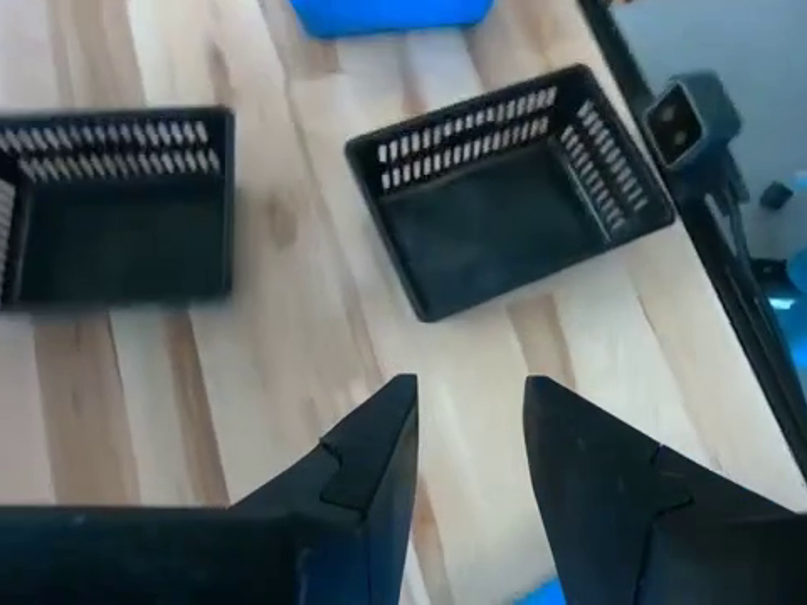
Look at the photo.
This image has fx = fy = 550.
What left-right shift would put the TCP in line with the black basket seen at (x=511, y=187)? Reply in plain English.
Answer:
For the black basket seen at (x=511, y=187): 42 millimeters to the right.
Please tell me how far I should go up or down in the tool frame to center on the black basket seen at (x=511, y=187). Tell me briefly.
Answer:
You need 8 millimeters up.
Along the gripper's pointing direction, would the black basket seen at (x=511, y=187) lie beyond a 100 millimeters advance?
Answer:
yes
